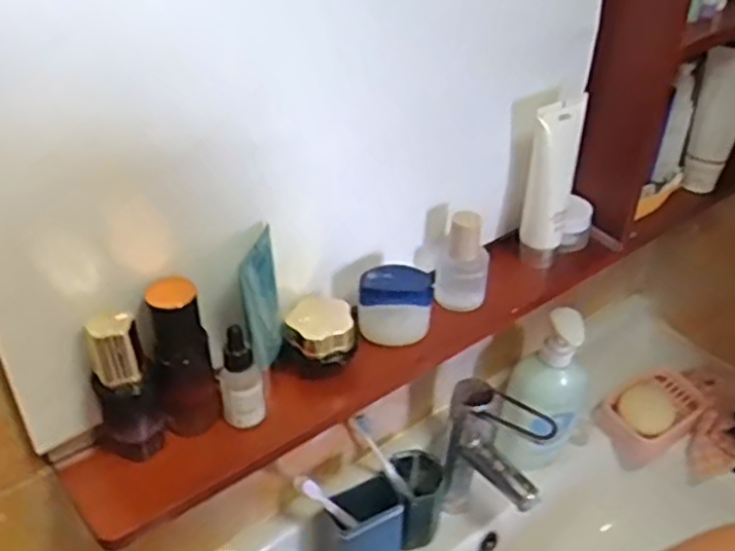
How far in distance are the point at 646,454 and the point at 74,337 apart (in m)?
0.692

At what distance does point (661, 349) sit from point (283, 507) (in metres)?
0.614

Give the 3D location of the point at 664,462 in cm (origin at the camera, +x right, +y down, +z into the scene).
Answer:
(36.1, 22.6, 89.0)

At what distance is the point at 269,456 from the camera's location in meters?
0.541

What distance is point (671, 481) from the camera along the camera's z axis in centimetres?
88.4

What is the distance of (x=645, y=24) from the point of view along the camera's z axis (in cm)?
68.9

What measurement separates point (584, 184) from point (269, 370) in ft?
1.233

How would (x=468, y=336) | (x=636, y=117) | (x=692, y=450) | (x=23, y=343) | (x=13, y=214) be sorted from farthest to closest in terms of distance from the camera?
(x=692, y=450) > (x=636, y=117) > (x=468, y=336) > (x=23, y=343) > (x=13, y=214)

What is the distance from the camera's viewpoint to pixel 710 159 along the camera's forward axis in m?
0.836

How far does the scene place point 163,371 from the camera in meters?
0.507

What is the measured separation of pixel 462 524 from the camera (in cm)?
82.2

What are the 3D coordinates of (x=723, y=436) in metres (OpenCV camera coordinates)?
(0.435, 0.197, 0.896)

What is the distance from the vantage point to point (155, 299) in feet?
1.594

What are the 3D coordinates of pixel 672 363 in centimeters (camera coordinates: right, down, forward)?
(43.7, 12.6, 105.6)

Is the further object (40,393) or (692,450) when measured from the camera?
(692,450)

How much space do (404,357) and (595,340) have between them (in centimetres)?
62.5

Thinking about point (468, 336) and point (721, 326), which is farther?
point (721, 326)

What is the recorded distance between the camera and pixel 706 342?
3.257 feet

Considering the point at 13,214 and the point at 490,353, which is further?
the point at 490,353

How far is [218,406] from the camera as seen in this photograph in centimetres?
55.1

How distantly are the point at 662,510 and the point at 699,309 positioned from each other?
271 mm

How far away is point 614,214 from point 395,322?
294mm

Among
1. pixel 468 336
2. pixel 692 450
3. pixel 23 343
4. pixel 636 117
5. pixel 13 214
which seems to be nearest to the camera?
pixel 13 214
